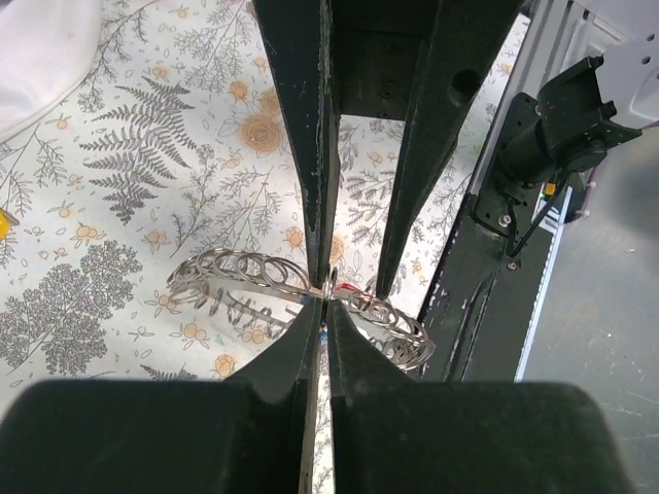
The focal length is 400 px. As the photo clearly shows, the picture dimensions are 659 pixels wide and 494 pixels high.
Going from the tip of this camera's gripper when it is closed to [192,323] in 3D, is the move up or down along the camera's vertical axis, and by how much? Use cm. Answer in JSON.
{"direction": "down", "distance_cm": 4.7}

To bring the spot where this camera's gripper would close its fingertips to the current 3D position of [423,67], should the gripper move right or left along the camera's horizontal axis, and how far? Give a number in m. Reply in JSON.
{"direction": "right", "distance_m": 0.030}

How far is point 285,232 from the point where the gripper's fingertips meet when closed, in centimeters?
26.4

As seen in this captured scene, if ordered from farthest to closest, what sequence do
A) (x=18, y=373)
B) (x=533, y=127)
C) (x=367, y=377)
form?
1. (x=533, y=127)
2. (x=18, y=373)
3. (x=367, y=377)

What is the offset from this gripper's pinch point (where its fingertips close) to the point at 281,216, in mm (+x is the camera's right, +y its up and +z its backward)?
(-48, 55, -260)

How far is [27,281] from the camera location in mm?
340

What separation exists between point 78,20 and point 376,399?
1.615 feet

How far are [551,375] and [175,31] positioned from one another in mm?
558

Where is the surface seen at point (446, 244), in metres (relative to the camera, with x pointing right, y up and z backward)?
(0.130, 0.009, -0.454)

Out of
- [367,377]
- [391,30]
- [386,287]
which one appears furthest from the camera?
[386,287]

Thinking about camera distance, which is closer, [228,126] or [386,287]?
[386,287]

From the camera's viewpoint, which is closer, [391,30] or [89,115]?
[391,30]

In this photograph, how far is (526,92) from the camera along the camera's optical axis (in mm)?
530

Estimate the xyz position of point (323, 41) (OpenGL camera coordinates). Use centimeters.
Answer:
(-0.2, 5.8, -11.0)

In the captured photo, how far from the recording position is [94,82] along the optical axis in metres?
0.393

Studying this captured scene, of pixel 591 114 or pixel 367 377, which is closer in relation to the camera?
pixel 367 377

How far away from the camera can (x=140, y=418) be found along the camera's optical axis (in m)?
0.032

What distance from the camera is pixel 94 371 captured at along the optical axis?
337mm

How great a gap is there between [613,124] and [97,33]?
493 mm

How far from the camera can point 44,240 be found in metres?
0.350

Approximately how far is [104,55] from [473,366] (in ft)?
1.632

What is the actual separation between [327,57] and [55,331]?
346 millimetres

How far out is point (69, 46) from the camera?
1.246 ft

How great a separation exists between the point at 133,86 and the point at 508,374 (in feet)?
1.616

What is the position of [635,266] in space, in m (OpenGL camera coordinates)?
(0.390, -0.018, -0.508)

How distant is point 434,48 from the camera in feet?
0.344

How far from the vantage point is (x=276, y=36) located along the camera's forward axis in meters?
0.110
